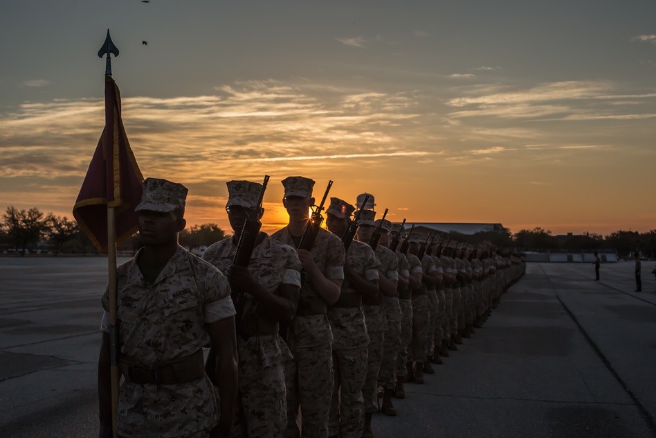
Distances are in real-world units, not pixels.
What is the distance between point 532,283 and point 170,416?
3527 centimetres

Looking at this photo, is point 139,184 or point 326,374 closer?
point 139,184

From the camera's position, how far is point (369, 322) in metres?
6.67

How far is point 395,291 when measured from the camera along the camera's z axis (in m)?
7.14

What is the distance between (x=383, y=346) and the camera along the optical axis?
7.21m

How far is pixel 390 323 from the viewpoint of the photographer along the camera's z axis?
7.32 metres

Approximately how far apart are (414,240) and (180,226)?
22.9ft

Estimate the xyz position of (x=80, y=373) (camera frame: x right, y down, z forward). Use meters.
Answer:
(-3.16, 1.97, 8.91)

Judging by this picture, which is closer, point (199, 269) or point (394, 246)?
point (199, 269)

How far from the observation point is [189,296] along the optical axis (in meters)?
3.19

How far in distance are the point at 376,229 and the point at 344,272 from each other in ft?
5.33

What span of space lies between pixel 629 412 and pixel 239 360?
508 cm

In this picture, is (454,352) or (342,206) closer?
(342,206)

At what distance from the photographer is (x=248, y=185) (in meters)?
4.15

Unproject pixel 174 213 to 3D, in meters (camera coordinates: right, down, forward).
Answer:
(-0.72, -0.03, 3.27)

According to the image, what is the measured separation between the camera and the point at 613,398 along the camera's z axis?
802 cm

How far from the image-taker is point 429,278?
9952 millimetres

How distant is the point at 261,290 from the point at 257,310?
30 centimetres

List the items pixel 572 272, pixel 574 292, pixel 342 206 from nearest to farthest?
pixel 342 206 < pixel 574 292 < pixel 572 272

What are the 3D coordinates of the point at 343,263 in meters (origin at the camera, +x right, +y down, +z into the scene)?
(0.12, 0.33, 5.20)

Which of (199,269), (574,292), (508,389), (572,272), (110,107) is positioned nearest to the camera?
(199,269)

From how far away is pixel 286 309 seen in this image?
404cm

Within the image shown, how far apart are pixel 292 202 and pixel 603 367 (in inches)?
275
